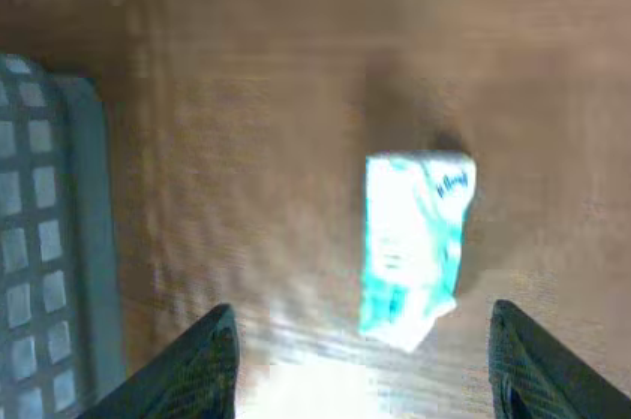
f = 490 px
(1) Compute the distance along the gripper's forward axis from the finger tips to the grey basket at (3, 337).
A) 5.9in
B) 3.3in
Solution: A
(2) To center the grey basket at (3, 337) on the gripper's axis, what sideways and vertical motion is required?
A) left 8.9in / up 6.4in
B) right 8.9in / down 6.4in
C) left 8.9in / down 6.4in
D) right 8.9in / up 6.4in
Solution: C
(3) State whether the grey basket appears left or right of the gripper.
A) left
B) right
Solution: A
